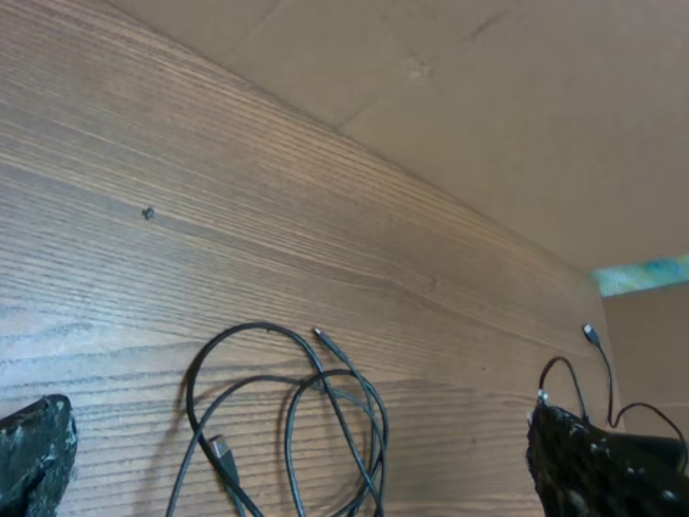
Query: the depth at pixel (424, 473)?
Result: about 0.486m
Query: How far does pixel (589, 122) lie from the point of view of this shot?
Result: about 0.520m
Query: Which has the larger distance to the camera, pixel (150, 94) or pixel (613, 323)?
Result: pixel (613, 323)
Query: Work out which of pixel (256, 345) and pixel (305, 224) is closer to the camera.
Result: pixel (256, 345)
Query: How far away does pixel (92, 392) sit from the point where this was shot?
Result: about 0.287m
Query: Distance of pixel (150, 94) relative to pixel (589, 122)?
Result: about 0.447m
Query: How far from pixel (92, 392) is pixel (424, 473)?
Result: about 0.342m
